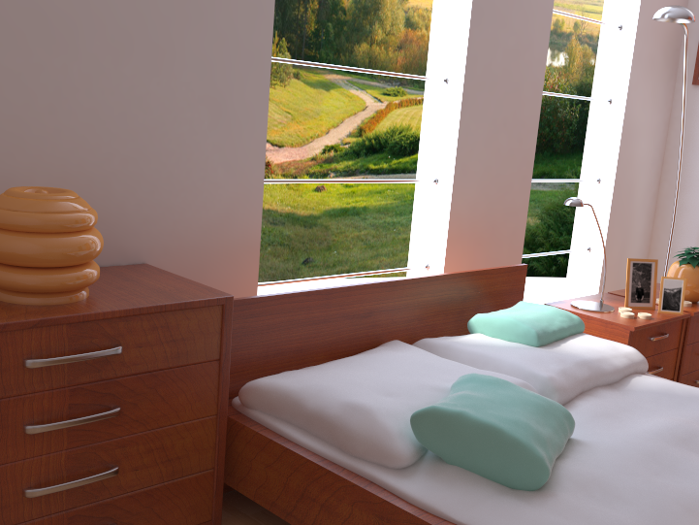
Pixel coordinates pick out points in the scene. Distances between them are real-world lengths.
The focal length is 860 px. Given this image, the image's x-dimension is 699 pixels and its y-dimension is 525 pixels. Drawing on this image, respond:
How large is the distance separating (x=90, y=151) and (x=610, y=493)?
151cm

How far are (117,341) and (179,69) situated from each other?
0.82 m

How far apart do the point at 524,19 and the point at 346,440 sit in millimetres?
2023

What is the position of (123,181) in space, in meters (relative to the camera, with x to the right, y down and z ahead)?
(-0.60, -0.21, 2.31)

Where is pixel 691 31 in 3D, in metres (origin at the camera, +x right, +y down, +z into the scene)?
(1.68, -1.14, 4.20)

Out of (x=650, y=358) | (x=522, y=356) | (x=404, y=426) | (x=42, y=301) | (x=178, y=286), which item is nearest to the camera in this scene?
(x=42, y=301)

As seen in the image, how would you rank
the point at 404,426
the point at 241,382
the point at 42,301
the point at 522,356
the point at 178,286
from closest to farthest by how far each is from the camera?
the point at 42,301, the point at 404,426, the point at 178,286, the point at 241,382, the point at 522,356

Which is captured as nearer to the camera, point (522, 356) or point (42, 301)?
point (42, 301)

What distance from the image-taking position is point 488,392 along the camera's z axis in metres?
2.12

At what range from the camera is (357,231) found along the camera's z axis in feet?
18.3

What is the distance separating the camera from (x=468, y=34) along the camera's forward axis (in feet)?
10.3

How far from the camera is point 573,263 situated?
424 cm

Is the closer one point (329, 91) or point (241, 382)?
point (241, 382)

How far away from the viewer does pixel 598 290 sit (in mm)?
4147

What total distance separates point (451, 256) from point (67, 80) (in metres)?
1.64

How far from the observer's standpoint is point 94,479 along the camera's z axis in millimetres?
1917

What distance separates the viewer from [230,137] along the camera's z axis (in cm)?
251

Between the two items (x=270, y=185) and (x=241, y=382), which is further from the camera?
(x=270, y=185)

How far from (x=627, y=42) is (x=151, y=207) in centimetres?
256

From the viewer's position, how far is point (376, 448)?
1946mm

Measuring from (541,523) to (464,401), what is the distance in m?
0.39

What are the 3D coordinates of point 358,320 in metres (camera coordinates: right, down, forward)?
(0.03, 0.18, 2.66)

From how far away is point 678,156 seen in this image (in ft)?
14.1
